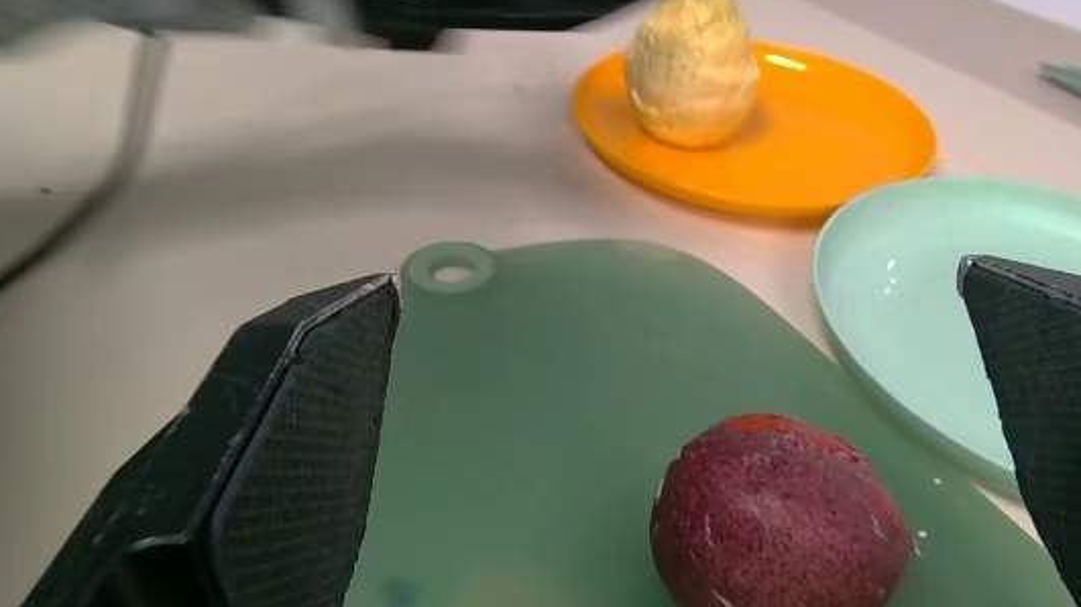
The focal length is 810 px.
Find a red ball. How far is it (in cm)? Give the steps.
Location: (780, 532)
Endpoints: (662, 486), (894, 586)
Apparent span = sqrt((894 - 662)**2 + (586 - 486)**2) = 253 px
Physical span ~ 6.2 cm
Depth = focal length * physical span / apparent span = 810 * 6.2 / 253 = 19.8 cm
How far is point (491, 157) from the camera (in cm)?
41.5
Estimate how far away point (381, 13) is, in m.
0.27
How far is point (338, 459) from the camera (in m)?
0.08
